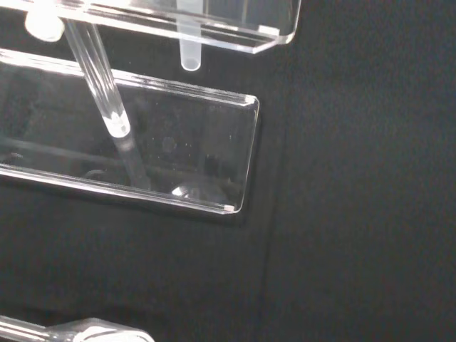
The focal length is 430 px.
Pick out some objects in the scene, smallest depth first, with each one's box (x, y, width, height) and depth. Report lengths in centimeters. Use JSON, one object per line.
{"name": "translucent plastic tube", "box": [177, 0, 27, 71], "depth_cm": 20.9}
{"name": "translucent plastic tube", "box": [65, 21, 85, 169], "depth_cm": 21.9}

